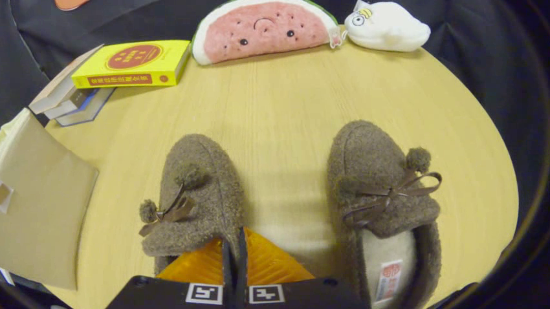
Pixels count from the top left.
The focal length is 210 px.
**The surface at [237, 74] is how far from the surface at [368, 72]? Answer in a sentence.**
The direct distance between the surface at [368, 72] and the surface at [237, 74] works out to 24.9 cm.

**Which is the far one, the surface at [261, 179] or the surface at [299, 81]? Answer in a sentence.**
Out of the surface at [261, 179] and the surface at [299, 81], the one further from the camera is the surface at [299, 81].

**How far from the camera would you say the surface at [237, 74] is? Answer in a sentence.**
The surface at [237, 74] appears at a camera distance of 36.0 cm.

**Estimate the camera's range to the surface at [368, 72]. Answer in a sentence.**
In camera coordinates, the surface at [368, 72] has a depth of 33.3 cm.

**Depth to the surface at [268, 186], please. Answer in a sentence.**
As far as I can tell, the surface at [268, 186] is 22.3 cm from the camera.

